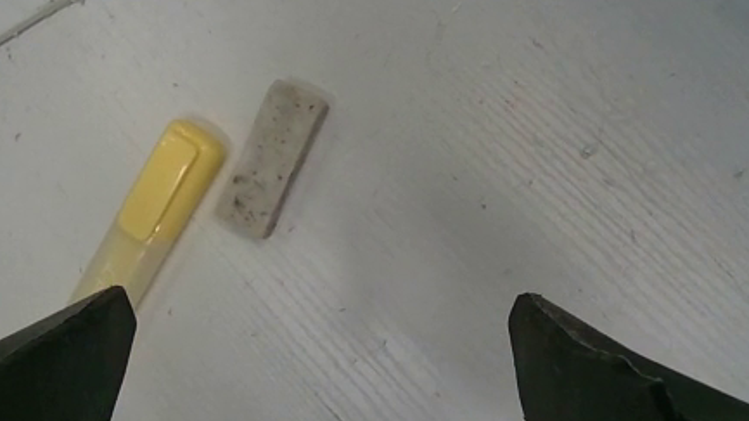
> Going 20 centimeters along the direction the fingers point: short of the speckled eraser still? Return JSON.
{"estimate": false}
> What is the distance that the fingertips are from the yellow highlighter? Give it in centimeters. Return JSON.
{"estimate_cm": 11.3}
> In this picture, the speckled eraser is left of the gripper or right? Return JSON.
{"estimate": "left"}
